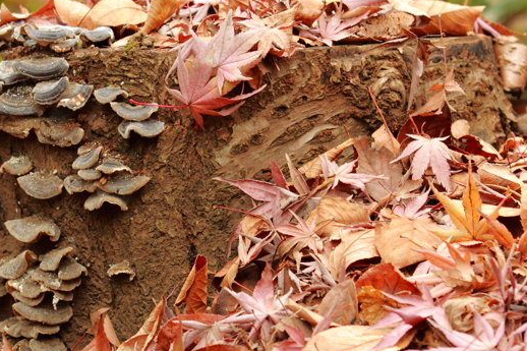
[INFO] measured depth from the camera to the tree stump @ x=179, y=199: 68 centimeters.
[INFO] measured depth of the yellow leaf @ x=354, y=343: 54 centimeters.
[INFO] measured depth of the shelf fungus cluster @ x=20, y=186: 69 centimeters.
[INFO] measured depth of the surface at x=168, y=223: 68 centimeters.
